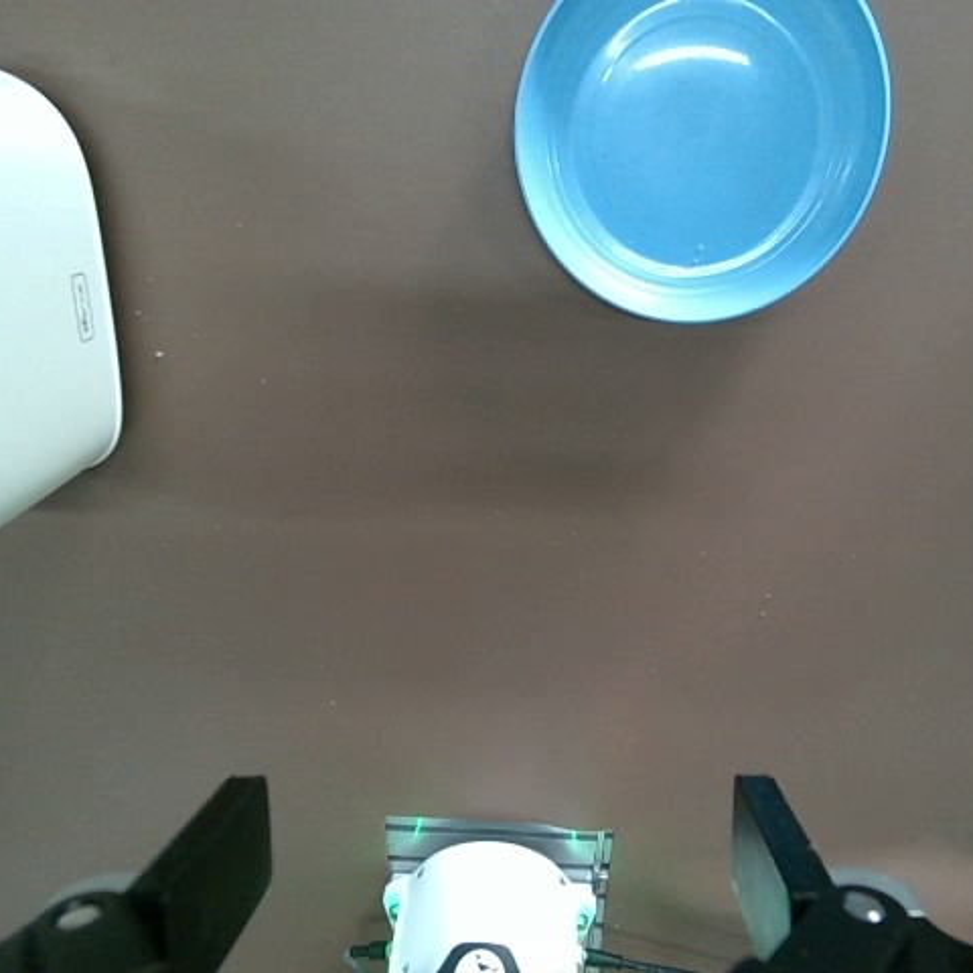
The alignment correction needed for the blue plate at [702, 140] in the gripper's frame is 0.09 m to the right and 0.23 m up.
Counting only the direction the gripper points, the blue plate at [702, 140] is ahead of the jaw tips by 0.29 m.
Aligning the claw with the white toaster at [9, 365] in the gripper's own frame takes 0.26 m to the left and 0.11 m up.
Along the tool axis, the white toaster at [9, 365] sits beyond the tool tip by 0.23 m.
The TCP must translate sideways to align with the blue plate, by 0.09 m to the right.
